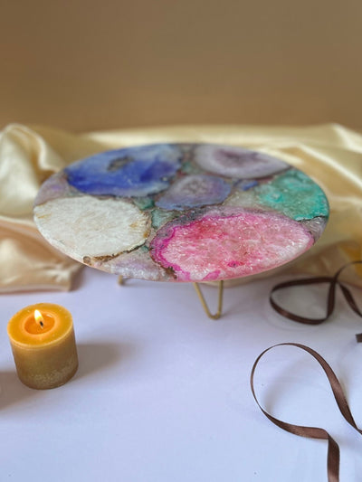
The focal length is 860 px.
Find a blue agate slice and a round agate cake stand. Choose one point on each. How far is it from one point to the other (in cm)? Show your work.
Blue agate slice: pixel (127, 171), depth ≈ 79.5 cm
Round agate cake stand: pixel (181, 212), depth ≈ 72.1 cm
Gap in the image plane ≈ 6.4 cm
Depth gap = 79.5 − 72.1 = 7.4 cm
Straight-line distance = √(gap in the image plane² + depth gap²) = √(6.4² + 7.4²) = 9.8 cm
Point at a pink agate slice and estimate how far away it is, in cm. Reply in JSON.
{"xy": [228, 244], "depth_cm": 67.1}
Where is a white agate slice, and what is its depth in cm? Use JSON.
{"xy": [91, 226], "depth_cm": 70.0}
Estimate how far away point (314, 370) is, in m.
0.72
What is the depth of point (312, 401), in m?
0.69
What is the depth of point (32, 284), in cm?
81.2
